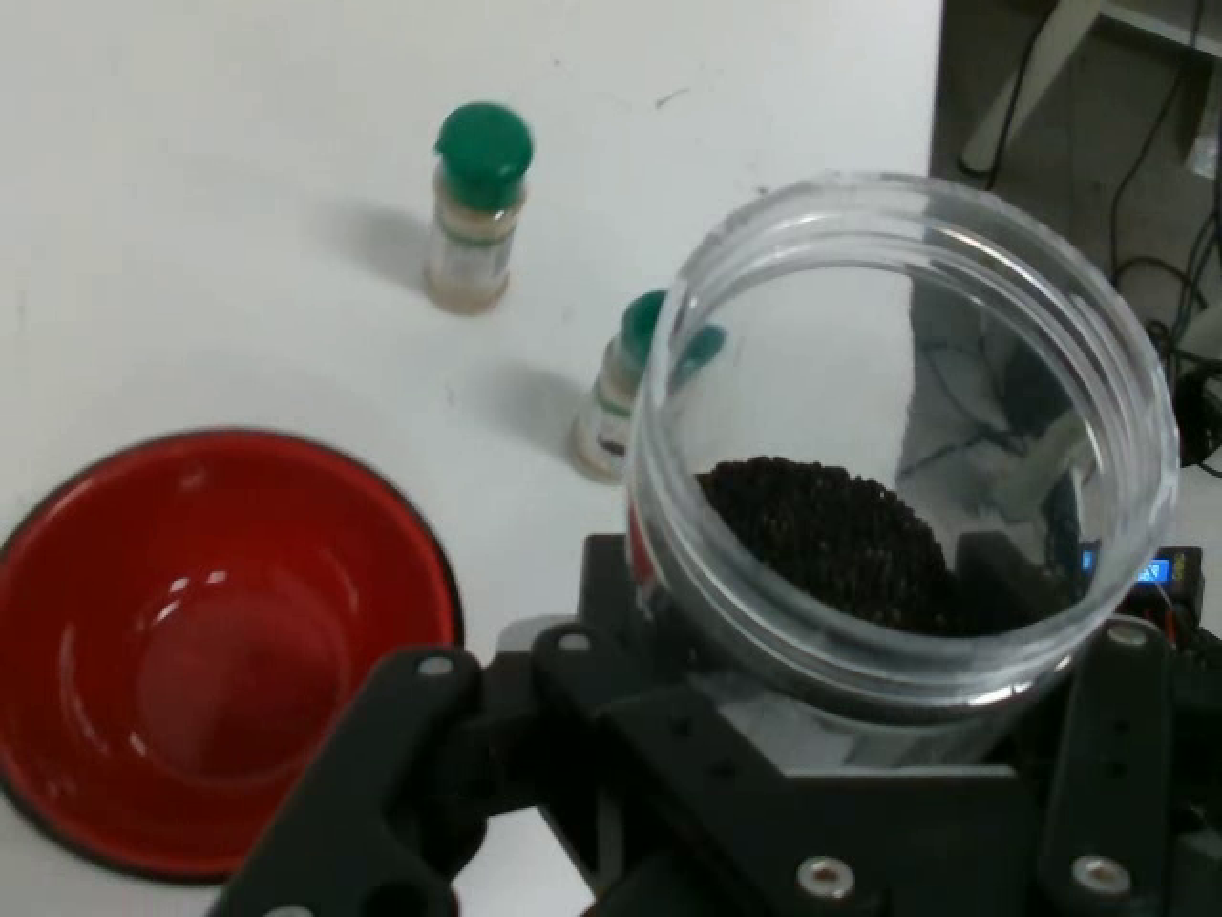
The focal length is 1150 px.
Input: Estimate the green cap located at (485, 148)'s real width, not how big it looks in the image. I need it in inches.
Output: Around 1.3 in.
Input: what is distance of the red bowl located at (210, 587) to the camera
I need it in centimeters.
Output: Around 44.1 cm.
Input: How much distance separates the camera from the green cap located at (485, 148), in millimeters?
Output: Around 439 mm.
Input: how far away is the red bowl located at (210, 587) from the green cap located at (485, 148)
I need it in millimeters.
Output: Around 197 mm.
